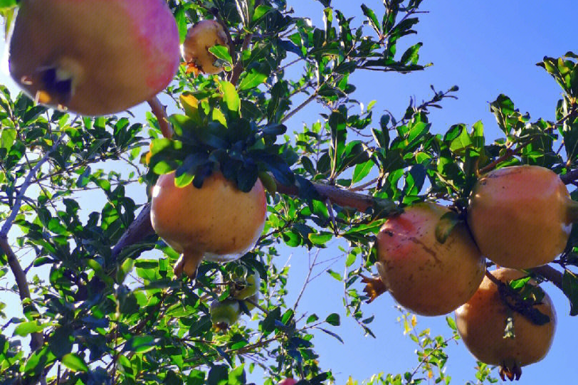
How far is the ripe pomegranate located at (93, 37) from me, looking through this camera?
39.4 cm
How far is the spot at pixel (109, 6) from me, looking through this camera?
39.7 cm
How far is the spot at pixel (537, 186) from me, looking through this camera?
48.5 cm
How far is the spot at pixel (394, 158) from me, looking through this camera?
56.8 cm
